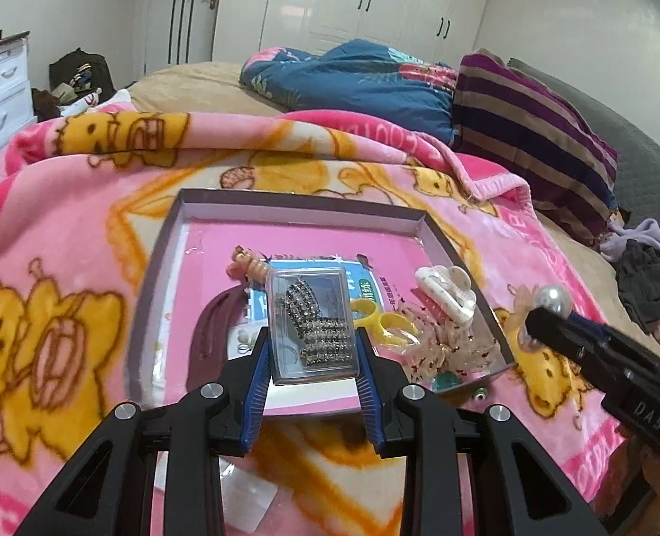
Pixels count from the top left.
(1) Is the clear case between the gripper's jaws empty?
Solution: No, there are sparkly items inside it.
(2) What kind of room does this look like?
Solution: It looks like a bedroom, with a bed covered by a blanket and pillows.
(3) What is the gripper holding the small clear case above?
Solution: A shallow box with a pink base
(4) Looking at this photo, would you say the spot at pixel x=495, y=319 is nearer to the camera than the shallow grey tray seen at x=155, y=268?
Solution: no
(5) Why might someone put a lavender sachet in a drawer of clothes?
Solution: To keep them smelling fresh
